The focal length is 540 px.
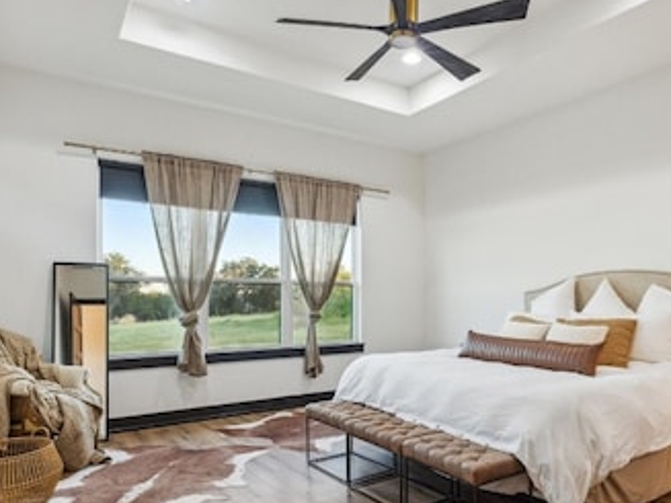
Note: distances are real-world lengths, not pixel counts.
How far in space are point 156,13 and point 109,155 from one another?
122 centimetres

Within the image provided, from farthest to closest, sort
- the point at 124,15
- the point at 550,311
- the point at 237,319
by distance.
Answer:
the point at 237,319
the point at 550,311
the point at 124,15

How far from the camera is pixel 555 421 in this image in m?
2.21

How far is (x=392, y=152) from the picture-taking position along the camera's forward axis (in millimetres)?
6306

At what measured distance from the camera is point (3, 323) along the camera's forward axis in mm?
4171

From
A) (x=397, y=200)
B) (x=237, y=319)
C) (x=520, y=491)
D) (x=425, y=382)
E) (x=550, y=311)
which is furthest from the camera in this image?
(x=397, y=200)

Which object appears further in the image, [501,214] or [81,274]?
[501,214]

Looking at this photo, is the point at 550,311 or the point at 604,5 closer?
the point at 604,5

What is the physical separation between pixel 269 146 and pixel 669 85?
349cm

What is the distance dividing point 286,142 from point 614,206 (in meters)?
3.12

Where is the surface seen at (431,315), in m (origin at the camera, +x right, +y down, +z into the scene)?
(1.16, 0.76, 6.18)

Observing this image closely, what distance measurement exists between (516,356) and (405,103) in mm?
2849

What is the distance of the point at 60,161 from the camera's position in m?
4.56

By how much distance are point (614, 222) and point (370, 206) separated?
2603 mm

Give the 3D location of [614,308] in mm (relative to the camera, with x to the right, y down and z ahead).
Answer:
(2171, 448, 3931)

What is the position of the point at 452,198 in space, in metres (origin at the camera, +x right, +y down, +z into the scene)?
(1.35, -0.58, 6.05)

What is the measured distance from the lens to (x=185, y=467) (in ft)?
11.3

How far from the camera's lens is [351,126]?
221 inches

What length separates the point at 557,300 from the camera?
14.4 ft

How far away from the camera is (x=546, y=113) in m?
4.99

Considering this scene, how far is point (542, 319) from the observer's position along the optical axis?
13.8 ft

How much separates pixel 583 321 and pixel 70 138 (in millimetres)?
4219

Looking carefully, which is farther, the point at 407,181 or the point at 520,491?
the point at 407,181
